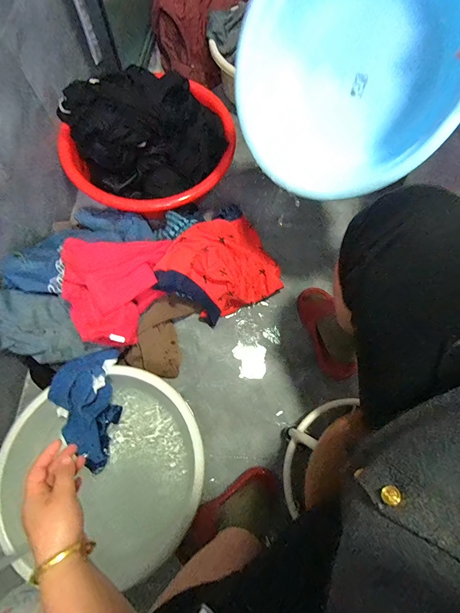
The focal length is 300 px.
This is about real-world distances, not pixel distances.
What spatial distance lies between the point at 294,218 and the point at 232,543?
31.24 inches

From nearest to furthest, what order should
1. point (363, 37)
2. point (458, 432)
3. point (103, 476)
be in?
point (458, 432)
point (363, 37)
point (103, 476)

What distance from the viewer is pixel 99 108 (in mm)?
724

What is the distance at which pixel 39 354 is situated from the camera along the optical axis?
0.645 meters

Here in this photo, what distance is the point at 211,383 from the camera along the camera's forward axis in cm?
77.0

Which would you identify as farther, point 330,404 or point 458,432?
point 330,404

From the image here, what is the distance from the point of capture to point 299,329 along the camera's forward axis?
0.845 meters

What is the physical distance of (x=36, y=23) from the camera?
0.705 m

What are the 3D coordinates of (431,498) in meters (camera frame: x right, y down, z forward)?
(0.144, 0.137, 0.211)

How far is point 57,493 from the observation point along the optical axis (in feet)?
1.103

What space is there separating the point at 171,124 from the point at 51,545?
858mm

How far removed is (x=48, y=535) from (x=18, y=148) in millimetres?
767

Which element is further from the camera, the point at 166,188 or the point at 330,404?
the point at 166,188

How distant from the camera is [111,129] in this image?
0.728 meters

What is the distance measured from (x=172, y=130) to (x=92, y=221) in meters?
0.327

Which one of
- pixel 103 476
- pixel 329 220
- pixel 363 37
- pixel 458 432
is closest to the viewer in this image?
pixel 458 432

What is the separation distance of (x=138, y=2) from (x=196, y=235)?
58.43 inches

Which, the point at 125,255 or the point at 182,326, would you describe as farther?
the point at 182,326

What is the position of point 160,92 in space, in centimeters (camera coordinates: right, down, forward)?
(-18.3, -56.6, 77.6)

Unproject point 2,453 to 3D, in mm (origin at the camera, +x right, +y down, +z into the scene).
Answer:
(-434, 280, 570)

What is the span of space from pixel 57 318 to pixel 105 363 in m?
0.144

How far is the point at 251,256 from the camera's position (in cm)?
76.0

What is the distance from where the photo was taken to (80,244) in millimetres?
645
